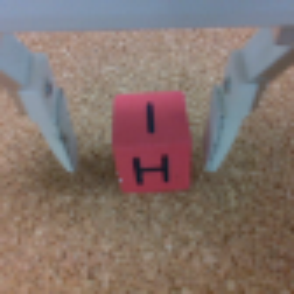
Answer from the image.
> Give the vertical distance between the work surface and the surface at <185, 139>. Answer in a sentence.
Its height is 3.8cm.
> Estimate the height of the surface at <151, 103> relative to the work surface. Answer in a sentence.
Its height is 3.8cm.
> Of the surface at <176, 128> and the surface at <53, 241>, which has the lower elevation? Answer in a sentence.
The surface at <53, 241> is lower.
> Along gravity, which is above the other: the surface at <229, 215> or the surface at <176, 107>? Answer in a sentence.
It's the surface at <176, 107>.
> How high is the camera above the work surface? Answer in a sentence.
The camera is at 15.7cm.
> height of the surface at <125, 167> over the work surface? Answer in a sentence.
Its height is 2.3cm.
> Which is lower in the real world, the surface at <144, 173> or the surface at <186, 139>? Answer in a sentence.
The surface at <144, 173> is lower.
